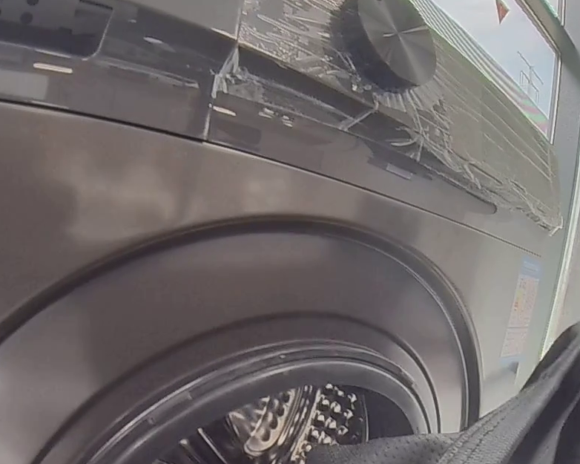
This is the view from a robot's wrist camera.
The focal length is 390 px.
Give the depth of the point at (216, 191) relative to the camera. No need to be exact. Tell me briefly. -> Around 16 cm.
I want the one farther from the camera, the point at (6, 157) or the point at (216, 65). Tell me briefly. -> The more distant is the point at (216, 65).
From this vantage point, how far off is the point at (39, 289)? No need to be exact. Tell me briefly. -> The point at (39, 289) sits about 13 cm away.
